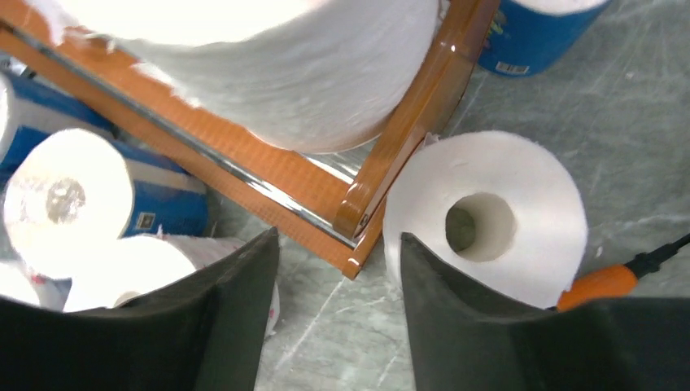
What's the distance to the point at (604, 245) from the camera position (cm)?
28.8 cm.
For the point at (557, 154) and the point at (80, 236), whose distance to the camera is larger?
The point at (557, 154).
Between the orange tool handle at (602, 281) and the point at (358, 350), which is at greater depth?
The point at (358, 350).
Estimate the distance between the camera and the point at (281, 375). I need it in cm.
32.0 cm.
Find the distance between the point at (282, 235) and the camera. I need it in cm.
33.5 cm.
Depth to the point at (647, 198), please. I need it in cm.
28.7 cm.
